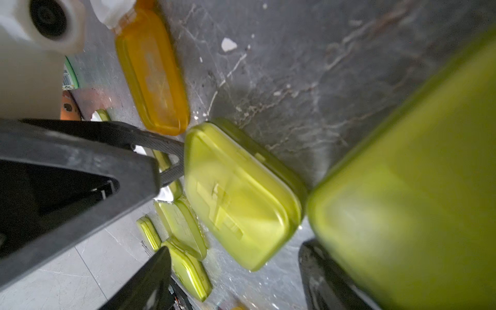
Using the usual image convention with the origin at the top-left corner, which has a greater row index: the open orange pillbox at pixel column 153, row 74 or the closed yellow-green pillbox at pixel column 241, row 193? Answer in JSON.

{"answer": "the closed yellow-green pillbox"}

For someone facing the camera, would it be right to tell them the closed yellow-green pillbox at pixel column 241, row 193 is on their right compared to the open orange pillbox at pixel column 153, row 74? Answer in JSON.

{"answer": "no"}

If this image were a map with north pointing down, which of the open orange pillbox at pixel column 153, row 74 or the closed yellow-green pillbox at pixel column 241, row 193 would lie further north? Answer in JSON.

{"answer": "the closed yellow-green pillbox"}

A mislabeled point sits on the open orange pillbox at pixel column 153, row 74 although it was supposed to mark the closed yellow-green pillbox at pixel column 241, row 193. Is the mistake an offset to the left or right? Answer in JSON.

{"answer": "left"}

